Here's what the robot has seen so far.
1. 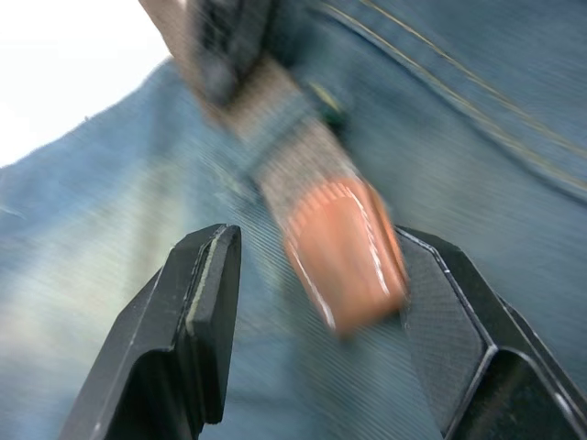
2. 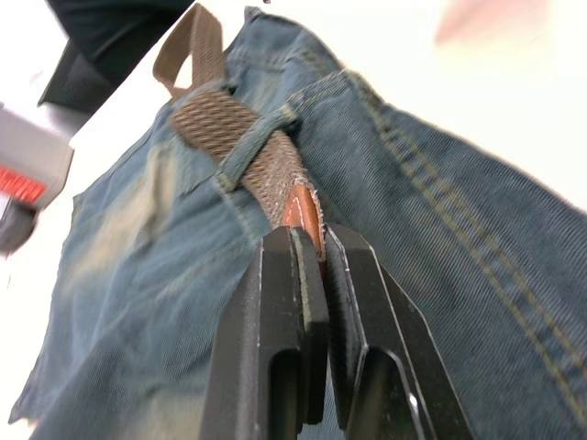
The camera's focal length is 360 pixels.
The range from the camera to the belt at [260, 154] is 15.1 cm.
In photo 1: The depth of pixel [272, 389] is 10.4 cm.
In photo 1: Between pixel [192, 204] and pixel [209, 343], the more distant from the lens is pixel [192, 204].
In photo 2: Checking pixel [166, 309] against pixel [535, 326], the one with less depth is pixel [535, 326].
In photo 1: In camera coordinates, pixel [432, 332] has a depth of 7.3 cm.
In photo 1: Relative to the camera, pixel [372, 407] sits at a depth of 9.3 cm.
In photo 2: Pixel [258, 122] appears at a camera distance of 16.7 cm.
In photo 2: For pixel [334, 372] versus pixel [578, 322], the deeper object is pixel [578, 322].
